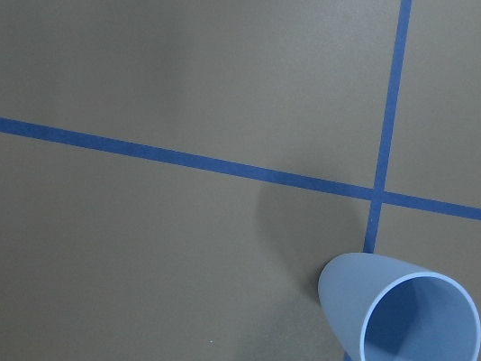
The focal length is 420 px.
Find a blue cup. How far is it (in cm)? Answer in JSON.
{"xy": [403, 311], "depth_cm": 31.1}
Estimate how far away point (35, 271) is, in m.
0.297
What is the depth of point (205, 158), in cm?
32.3
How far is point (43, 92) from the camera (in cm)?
30.0
